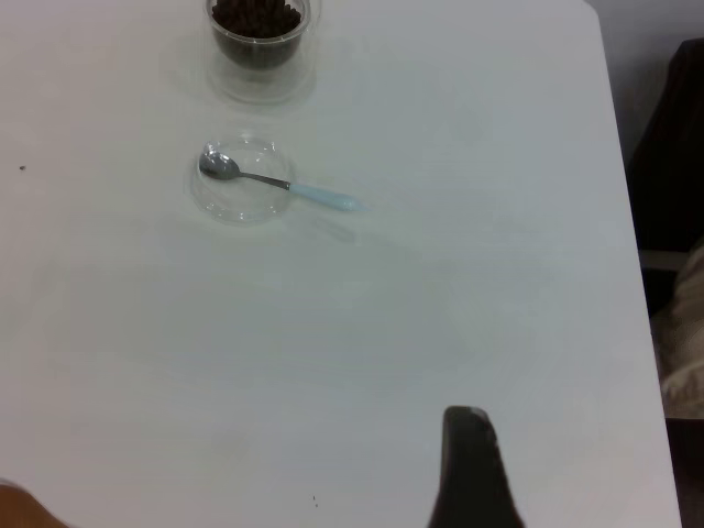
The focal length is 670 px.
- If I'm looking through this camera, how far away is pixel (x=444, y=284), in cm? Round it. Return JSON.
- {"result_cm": 53}
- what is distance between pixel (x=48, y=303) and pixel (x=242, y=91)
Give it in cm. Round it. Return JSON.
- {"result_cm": 25}
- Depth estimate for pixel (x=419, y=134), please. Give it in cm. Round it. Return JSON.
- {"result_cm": 60}
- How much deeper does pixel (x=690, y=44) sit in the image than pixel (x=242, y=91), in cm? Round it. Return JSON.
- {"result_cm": 22}
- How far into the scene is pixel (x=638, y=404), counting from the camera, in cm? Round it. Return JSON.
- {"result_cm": 50}
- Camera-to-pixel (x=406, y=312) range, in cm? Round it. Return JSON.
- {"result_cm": 51}
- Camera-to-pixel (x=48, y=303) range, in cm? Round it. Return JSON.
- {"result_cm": 48}
